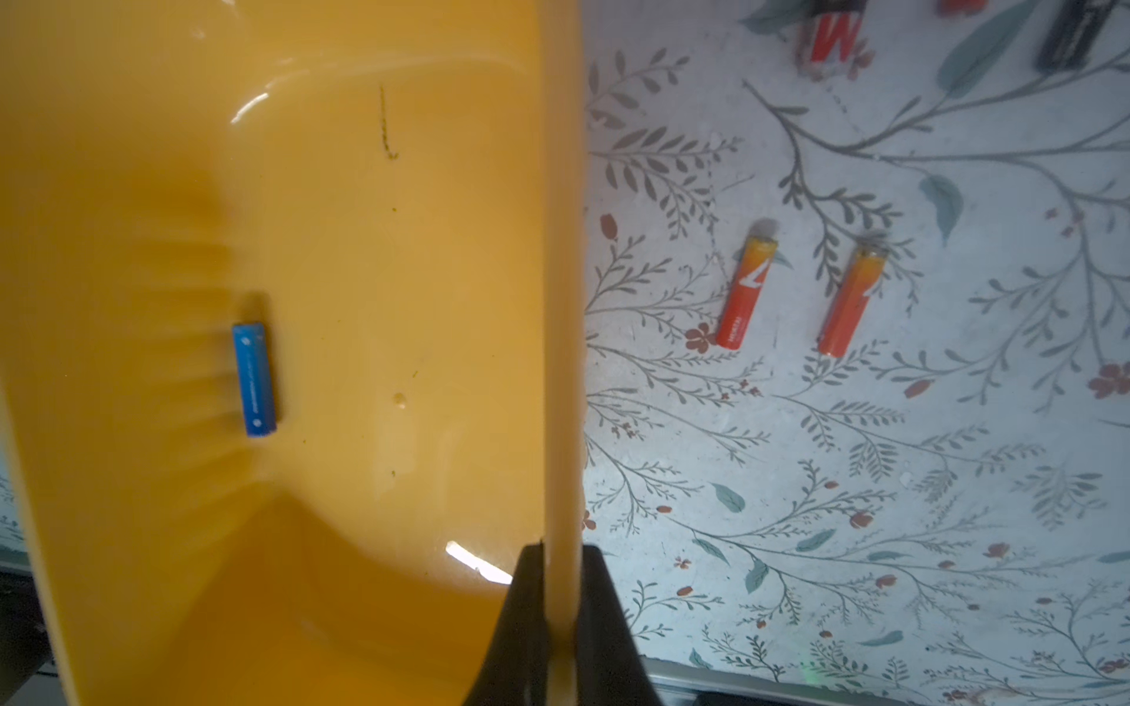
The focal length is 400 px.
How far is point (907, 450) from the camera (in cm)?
20.0
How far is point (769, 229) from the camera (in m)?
0.156
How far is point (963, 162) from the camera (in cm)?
14.2
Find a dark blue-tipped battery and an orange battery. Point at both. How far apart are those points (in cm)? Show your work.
Dark blue-tipped battery: at (249, 334), depth ≈ 14.9 cm
Orange battery: at (759, 248), depth ≈ 15.1 cm
Gap in the image plane ≈ 19.6 cm
Depth gap = 15.1 - 14.9 = 0.2 cm
Straight-line distance = sqrt(gap in the image plane^2 + depth gap^2) = sqrt(19.6^2 + 0.2^2) = 19.6 cm
